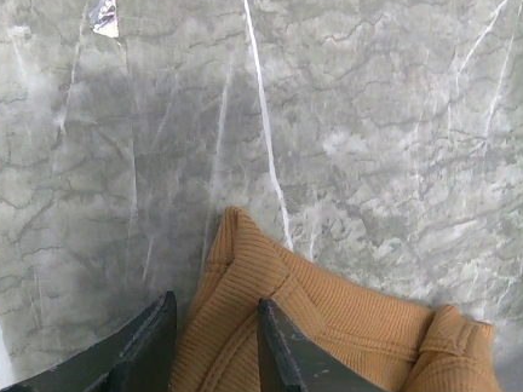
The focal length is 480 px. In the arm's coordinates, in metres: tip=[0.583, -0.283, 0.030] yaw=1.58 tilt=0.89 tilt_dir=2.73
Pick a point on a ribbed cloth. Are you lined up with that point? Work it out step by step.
Ribbed cloth: at (413, 350)
Spot straight below the gripper: (214, 307)
Offset right in the picture ~ 0.092 m
Offset up in the picture ~ -0.027 m
Picture right, in the arm's axes = (cos(yaw), sin(yaw)) = (cos(1.58), sin(1.58)) = (-0.009, 1.000)
Picture up, in the arm's axes = (-sin(yaw), cos(yaw)) = (-1.000, -0.009)
Move = offset right * picture right + offset up * picture up = 0.092 * (-0.009, 1.000) + (-0.027) * (-1.000, -0.009) = (0.026, 0.092) m
Goal = tip + move = (0.583, -0.283) + (0.026, 0.092) = (0.609, -0.191) m
Distance to move = sqrt(0.026**2 + 0.092**2) = 0.096 m
Lined up (within 0.02 m)? 0.096 >= 0.02, so no
